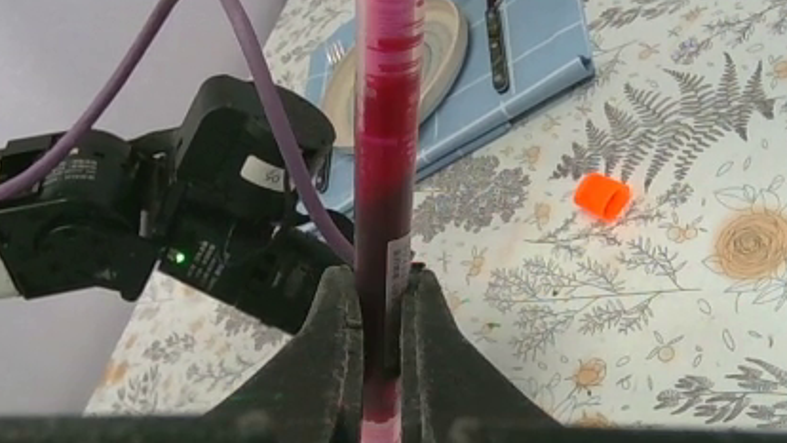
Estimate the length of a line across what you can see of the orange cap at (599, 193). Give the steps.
Physical size ≈ 3.4 cm
Edges: (580, 182), (624, 208)
Size in the image = sqrt((624 - 580)^2 + (208 - 182)^2) = 51 px
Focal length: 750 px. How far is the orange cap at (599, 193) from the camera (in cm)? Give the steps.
Depth = focal length * physical size / size in the image = 750 * 3.4 / 51 = 50.0 cm
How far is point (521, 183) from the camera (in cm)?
56.5
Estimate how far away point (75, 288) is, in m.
0.373
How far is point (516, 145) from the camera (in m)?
0.591
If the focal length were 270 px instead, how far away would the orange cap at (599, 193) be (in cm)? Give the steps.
Depth = focal length * physical size / size in the image = 270 * 3.4 / 51 = 18.0 cm
